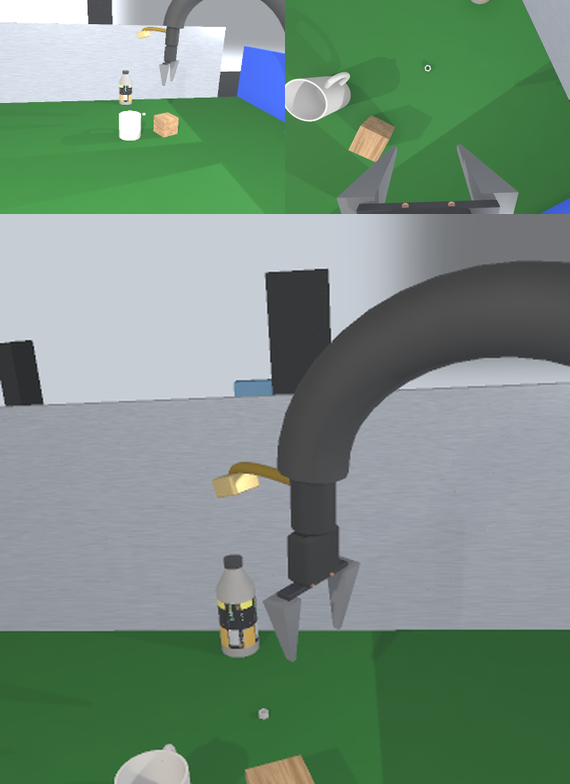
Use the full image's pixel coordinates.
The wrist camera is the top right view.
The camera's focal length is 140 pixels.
- viewer distance to the cube at (x=371, y=138) (cm): 28.1
- farther object (the spot at (x=515, y=83) | the spot at (x=552, y=33)): spot at (x=552, y=33)
- the mug at (x=312, y=98) depth value (cm): 29.7
- the spot at (x=437, y=105) depth (cm): 33.2
- distance camera to the nut at (x=429, y=67) (cm): 30.1
- the spot at (x=480, y=59) depth estimate (cm): 30.6
- range to the spot at (x=440, y=76) (cm): 31.4
